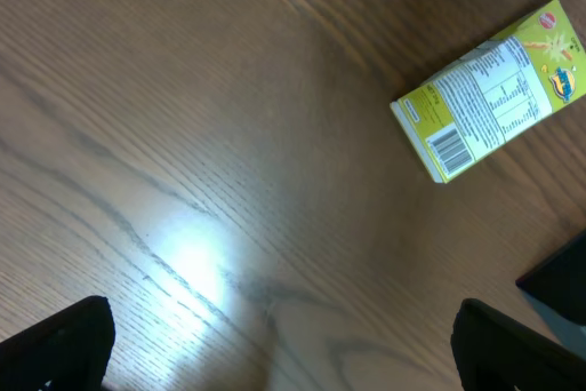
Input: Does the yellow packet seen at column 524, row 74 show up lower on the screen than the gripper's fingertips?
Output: no
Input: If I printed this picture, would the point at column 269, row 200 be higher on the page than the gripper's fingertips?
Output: yes
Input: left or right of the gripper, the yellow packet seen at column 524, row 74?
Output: right
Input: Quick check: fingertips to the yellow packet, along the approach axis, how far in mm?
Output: 225
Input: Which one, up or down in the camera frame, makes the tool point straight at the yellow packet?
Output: up
